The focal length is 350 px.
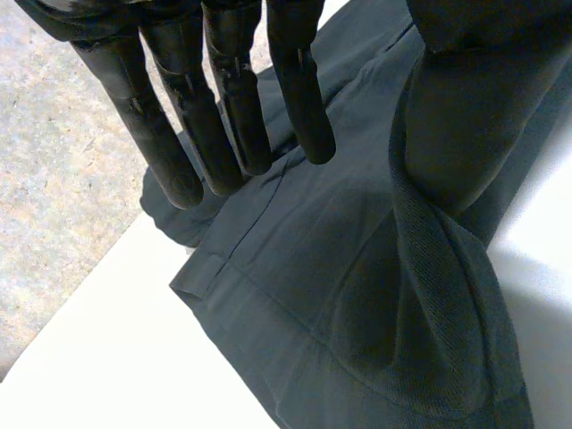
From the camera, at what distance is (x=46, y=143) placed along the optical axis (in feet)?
1.91

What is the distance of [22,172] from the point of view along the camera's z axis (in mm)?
575

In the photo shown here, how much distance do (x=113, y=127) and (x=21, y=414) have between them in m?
0.45

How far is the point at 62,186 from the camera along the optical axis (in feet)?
1.98

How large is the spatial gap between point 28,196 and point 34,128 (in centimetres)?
11.4

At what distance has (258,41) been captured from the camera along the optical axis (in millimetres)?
726

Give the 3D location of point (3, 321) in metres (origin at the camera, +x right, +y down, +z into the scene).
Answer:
(-0.486, 0.178, 0.596)

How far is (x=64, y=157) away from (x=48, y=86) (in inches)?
4.60

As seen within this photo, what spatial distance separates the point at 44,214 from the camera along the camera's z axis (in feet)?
1.97

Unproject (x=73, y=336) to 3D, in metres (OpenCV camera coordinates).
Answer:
(-0.309, 0.172, 0.503)

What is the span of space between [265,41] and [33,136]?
1.541ft

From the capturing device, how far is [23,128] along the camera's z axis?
56.6 cm

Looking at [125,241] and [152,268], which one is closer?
[152,268]

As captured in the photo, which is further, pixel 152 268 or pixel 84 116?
pixel 84 116

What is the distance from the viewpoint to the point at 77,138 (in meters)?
0.60

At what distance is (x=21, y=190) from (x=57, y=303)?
20.9 cm

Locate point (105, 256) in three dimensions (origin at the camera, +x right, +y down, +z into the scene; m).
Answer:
(-0.340, 0.072, 0.652)

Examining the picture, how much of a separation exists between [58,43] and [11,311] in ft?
1.51

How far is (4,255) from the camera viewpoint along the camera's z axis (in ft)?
1.91

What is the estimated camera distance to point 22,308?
607 mm
